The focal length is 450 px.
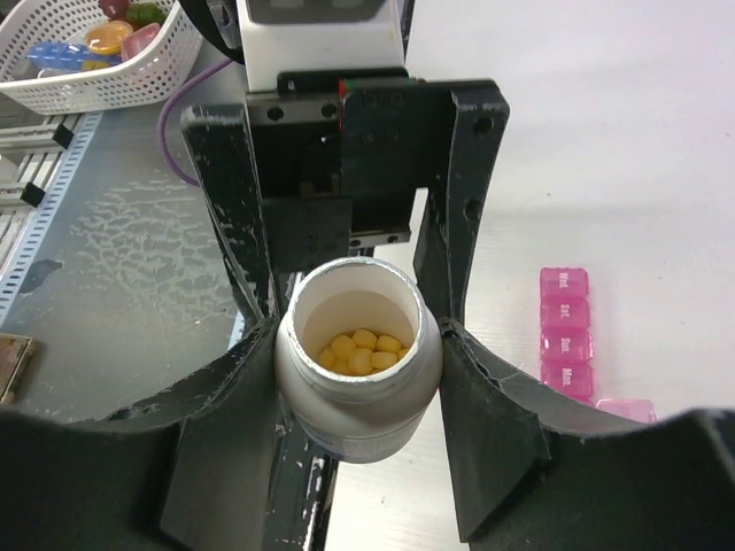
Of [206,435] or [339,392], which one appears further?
[339,392]

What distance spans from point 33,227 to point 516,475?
29.60 inches

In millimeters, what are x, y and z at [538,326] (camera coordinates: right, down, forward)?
(153, 45, 401)

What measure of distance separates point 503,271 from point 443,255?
0.877 ft

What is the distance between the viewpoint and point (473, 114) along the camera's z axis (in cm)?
15.8

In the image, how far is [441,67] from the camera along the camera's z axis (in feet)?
1.85

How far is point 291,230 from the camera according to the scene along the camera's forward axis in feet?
0.66

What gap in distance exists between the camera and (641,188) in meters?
0.43

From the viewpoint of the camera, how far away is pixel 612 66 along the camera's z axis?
497mm

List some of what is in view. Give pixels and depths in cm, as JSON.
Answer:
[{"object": "pill box", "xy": [565, 333], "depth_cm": 37.1}, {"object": "open pill bottle", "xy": [358, 402], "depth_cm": 11.1}]

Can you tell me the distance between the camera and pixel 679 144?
0.44 meters

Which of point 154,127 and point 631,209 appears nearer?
point 631,209

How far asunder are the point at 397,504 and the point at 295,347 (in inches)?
12.50

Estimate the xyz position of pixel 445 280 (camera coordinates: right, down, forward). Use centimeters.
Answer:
(3.2, 0.2, 18.5)

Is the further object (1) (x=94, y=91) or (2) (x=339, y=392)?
(1) (x=94, y=91)

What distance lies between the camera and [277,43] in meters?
0.15

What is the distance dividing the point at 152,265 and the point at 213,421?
524mm

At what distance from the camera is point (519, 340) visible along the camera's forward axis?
401 mm
